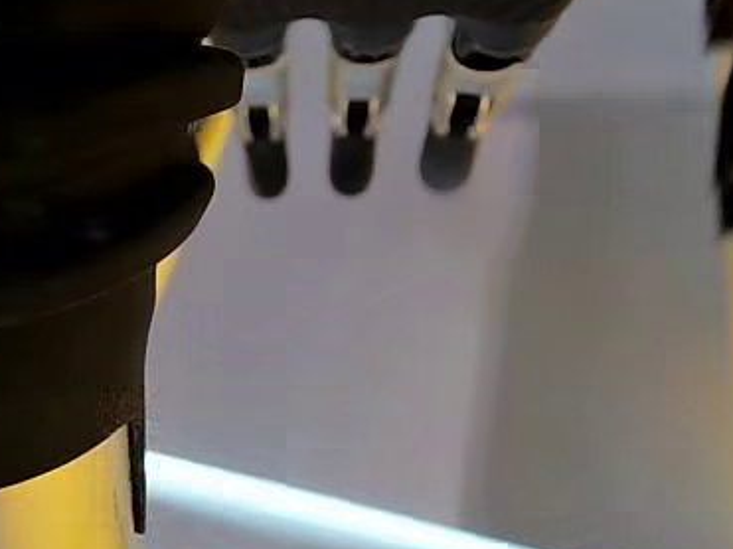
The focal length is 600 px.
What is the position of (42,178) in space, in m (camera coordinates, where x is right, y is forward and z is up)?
(-0.028, 0.049, 0.008)

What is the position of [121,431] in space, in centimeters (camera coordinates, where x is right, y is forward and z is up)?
(-3.2, 7.5, -2.1)

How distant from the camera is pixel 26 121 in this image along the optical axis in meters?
0.045

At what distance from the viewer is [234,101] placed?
2.76 inches

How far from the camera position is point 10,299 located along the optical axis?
50 millimetres

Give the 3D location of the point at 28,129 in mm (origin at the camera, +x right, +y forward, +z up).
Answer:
(-28, 46, 12)

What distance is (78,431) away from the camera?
0.221 ft

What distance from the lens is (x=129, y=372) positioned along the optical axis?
2.82 inches

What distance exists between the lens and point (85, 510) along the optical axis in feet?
0.242

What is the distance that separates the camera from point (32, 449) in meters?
0.064

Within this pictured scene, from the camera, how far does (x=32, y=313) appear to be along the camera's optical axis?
0.172ft

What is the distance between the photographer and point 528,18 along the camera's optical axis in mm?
97
